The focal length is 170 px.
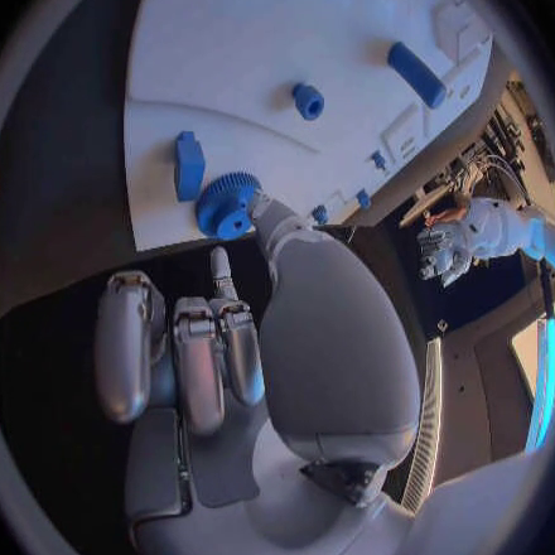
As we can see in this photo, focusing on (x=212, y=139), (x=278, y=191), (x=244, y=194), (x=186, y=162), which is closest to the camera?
(x=186, y=162)

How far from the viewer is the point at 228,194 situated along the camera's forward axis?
0.378ft

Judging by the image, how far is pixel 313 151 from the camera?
134mm

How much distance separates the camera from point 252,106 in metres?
0.067

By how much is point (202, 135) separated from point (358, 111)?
0.377ft

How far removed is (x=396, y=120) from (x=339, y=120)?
9.7 cm

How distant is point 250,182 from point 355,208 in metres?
0.300

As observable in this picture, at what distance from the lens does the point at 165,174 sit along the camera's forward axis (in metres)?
0.084

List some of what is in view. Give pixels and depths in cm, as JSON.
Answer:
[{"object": "small blue block", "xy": [187, 167], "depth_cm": 6.3}, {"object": "gear", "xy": [230, 204], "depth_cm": 11.9}]

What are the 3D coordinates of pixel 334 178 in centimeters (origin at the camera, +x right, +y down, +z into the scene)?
(7.2, -9.8, 19.3)

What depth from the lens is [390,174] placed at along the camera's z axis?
0.259 metres

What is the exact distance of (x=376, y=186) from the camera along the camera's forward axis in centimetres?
28.0

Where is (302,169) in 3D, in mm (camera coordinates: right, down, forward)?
(24, -82, 151)

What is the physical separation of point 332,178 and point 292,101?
0.134 meters

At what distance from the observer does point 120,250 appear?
0.110 m

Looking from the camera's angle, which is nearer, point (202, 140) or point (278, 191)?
point (202, 140)

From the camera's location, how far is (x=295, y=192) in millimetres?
182

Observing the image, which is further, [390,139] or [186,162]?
[390,139]
